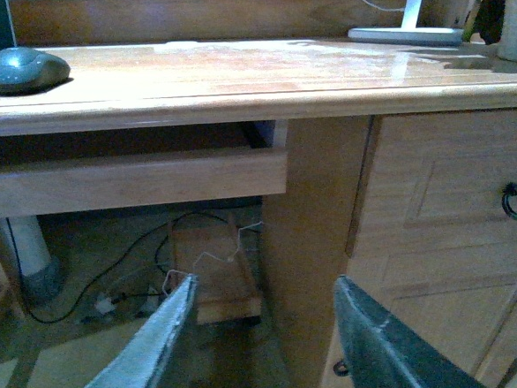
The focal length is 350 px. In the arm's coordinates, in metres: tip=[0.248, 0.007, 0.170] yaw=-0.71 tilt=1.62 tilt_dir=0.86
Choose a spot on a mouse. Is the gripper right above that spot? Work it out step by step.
Mouse: at (18, 70)
Spot straight below the gripper: (262, 313)
Error right in the picture ≈ -0.207 m
Error up in the picture ≈ 0.262 m
Picture right, in the arm's axes = (cos(yaw), sin(yaw)) = (cos(-0.71), sin(-0.71)) = (0.758, -0.652)
Picture up, in the arm's axes = (-sin(yaw), cos(yaw)) = (0.652, 0.758)
Move = error right × picture right + error up × picture up = -0.207 × (0.758, -0.652) + 0.262 × (0.652, 0.758) = (0.014, 0.334) m
New position = tip + move = (0.248, 0.007) + (0.014, 0.334) = (0.262, 0.341) m
Length of the move = √(0.014² + 0.334²) = 0.334 m
Lined up (within 0.02 m)? 0.334 ≥ 0.02, so no
